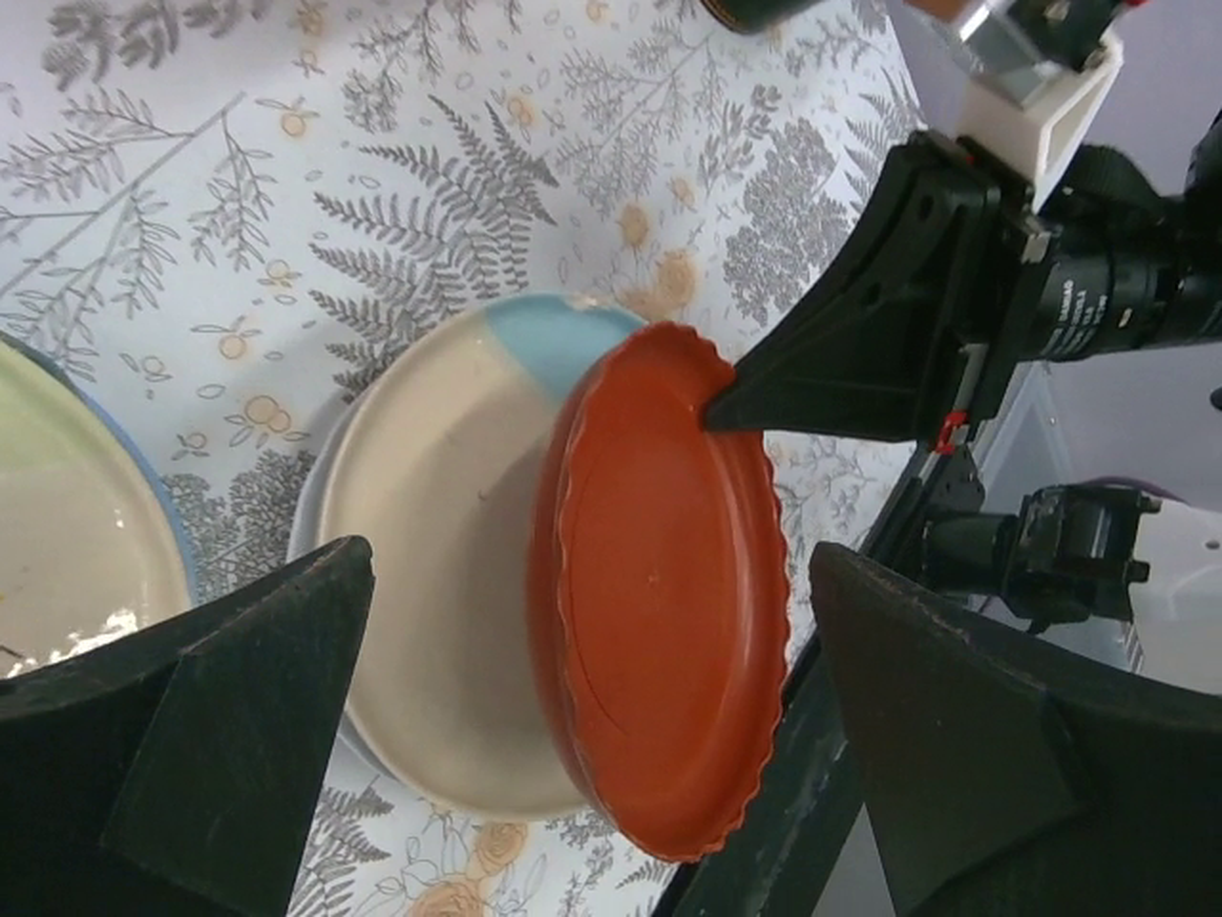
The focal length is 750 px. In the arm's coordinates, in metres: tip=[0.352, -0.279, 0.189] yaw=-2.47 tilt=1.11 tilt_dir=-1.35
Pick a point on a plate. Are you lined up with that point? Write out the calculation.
Plate: at (440, 453)
Spot straight below the gripper: (293, 533)
Error right in the image ~ 0.035 m
Error up in the image ~ 0.030 m
Image right, in the arm's axes = (cos(yaw), sin(yaw)) = (cos(-2.47), sin(-2.47)) = (-0.783, -0.622)
Image up, in the arm's axes = (-sin(yaw), cos(yaw)) = (0.622, -0.783)
Move = error right * image right + error up * image up = 0.035 * (-0.783, -0.622) + 0.030 * (0.622, -0.783) = (-0.009, -0.045) m
Target = tip + move = (0.352, -0.279) + (-0.009, -0.045) = (0.343, -0.324) m
Length of the move = sqrt((-0.009)**2 + (-0.045)**2) = 0.046 m
Lined up (within 0.02 m)? 0.046 >= 0.02, so no
